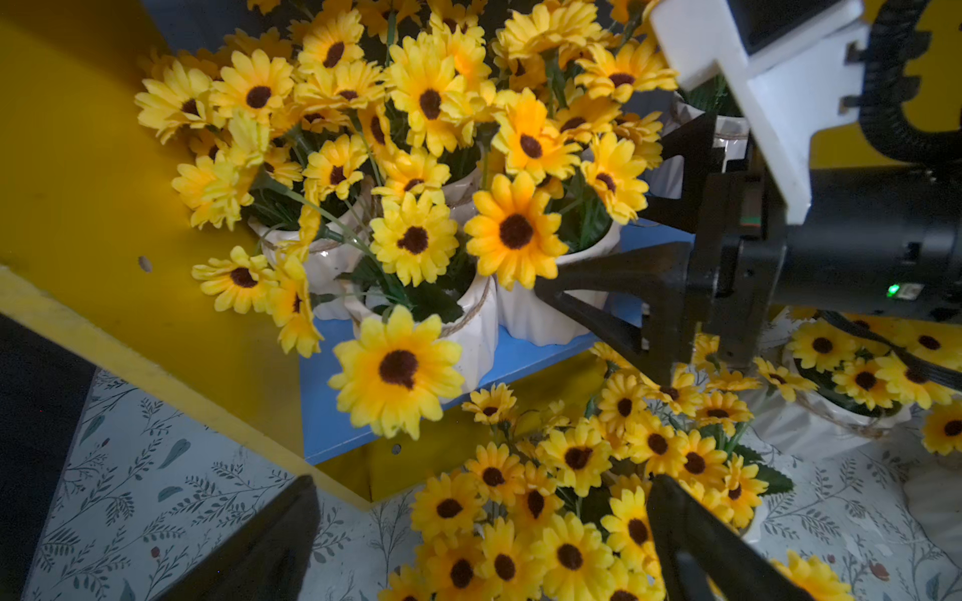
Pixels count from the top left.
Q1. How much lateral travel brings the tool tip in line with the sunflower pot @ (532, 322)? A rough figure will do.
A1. From here, 3 centimetres right.

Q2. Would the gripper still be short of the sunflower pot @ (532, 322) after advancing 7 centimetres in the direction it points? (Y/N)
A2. Y

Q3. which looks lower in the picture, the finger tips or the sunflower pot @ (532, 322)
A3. In the picture, the finger tips appear lower than the sunflower pot @ (532, 322).

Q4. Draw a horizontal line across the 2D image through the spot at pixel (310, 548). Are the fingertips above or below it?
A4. The fingertips appear above the spot at pixel (310, 548) in the 2D image.

